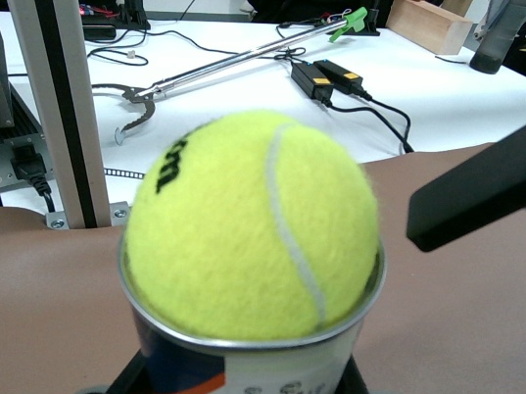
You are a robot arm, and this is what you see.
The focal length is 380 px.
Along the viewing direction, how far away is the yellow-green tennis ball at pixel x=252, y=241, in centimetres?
That's 8.5 centimetres.
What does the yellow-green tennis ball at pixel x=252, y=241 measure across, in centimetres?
6.5 centimetres, roughly.
